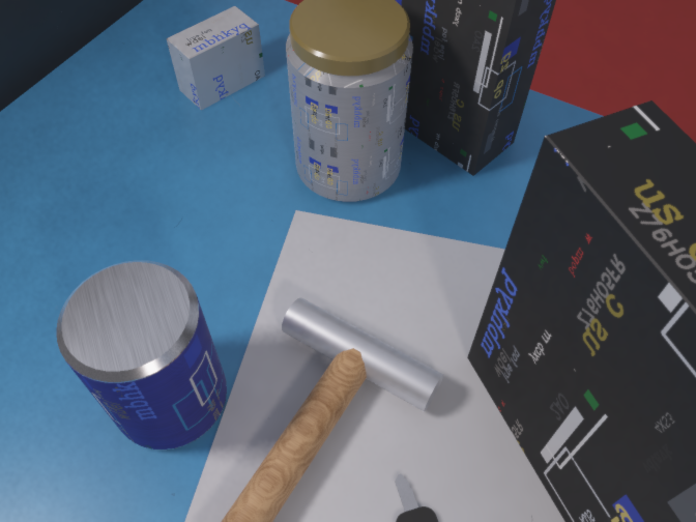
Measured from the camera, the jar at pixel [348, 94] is 43.2 centimeters away.
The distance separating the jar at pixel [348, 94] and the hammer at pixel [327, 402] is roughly 20.0 centimeters.
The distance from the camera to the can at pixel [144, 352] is 33.0 centimeters.
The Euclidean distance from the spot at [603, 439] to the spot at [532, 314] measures 6.9 centimeters.
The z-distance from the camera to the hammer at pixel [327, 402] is 40.3 centimeters.
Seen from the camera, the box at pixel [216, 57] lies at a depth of 56.1 centimeters.
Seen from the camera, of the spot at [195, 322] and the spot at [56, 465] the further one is the spot at [56, 465].
